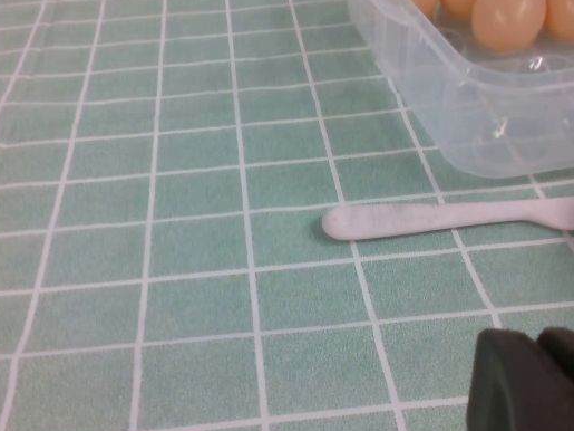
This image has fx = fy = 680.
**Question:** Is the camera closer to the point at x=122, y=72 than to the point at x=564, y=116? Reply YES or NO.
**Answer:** NO

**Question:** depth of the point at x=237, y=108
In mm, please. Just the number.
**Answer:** 413

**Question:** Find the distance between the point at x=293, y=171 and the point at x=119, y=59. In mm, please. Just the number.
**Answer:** 183

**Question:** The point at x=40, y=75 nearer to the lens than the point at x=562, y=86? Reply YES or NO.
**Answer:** NO

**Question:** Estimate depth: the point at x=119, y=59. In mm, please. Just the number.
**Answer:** 471

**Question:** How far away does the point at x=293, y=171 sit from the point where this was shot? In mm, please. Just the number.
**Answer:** 359

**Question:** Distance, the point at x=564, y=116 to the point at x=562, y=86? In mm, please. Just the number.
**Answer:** 20

